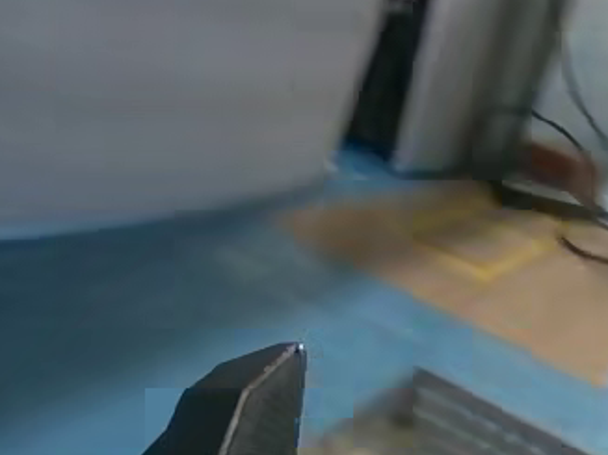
* **farther item, pixel (512,251) vs pixel (201,390):** pixel (512,251)
* **farther item, pixel (460,294) vs pixel (357,420):** pixel (460,294)
* **foreground pick, pixel (335,348) vs pixel (450,422):** pixel (450,422)
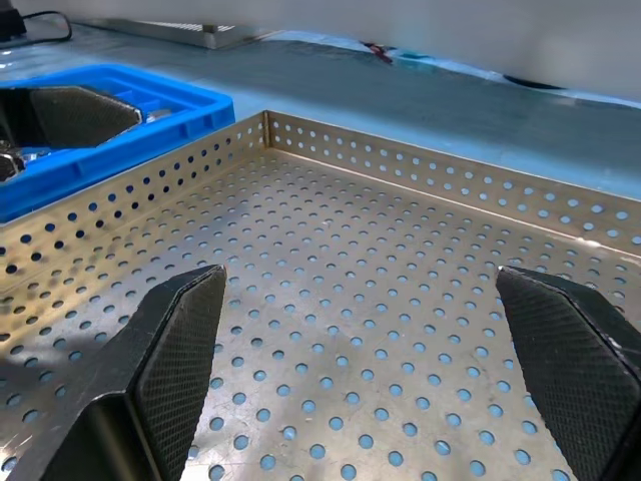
* **farther item, pixel (266,140) vs pixel (96,124):** pixel (266,140)
* **farther item, pixel (465,330) vs pixel (31,46):** pixel (31,46)
* **foreground pick, pixel (436,432) vs pixel (240,149):** pixel (436,432)
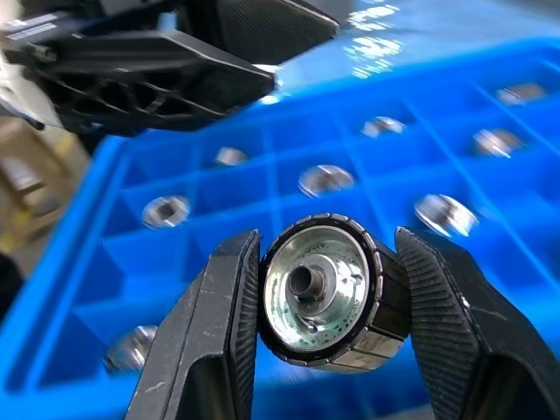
* **farther item, pixel (269,2) vs pixel (74,224):** pixel (74,224)
* **farther item, pixel (173,245) vs pixel (258,16):** pixel (173,245)
* **foreground pick, pixel (447,142) vs pixel (109,108):** pixel (109,108)
